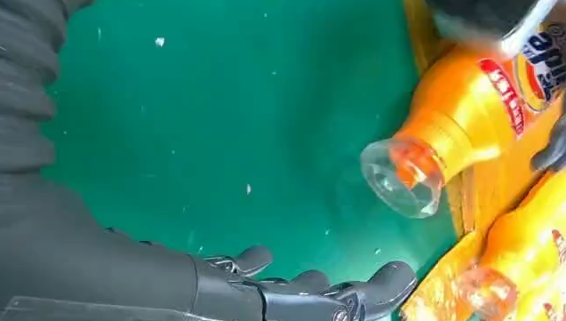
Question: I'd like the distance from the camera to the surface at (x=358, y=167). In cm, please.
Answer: Roughly 29.5 cm

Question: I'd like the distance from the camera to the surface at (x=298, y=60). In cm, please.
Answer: Roughly 24.1 cm

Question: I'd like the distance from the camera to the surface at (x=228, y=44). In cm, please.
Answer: Roughly 21.6 cm

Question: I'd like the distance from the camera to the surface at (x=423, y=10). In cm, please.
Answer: Roughly 28.5 cm

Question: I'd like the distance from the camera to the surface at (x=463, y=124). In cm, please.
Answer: Roughly 23.2 cm

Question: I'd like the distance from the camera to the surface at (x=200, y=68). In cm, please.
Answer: Roughly 21.1 cm

